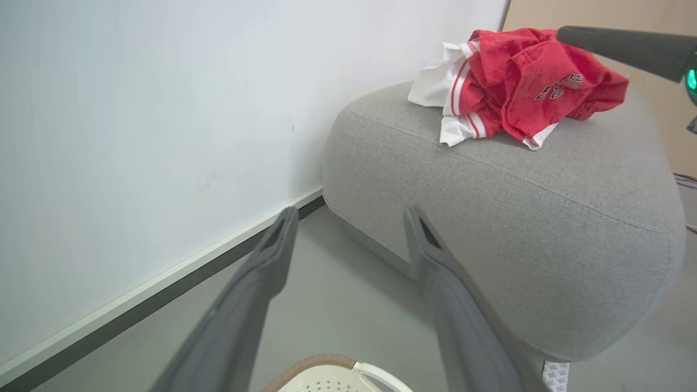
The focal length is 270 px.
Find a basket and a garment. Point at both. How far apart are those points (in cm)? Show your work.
Basket: at (328, 372), depth ≈ 31.1 cm
Garment: at (514, 80), depth ≈ 33.7 cm
Difference in the image plane ≈ 42.6 cm
Depth difference = 33.7 - 31.1 = 2.6 cm
Straight-line distance = √(difference in the image plane² + depth difference²) = √(42.6² + 2.6²) = 42.7 cm
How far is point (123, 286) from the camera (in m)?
0.433
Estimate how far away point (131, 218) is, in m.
0.396
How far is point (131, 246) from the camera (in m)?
0.414
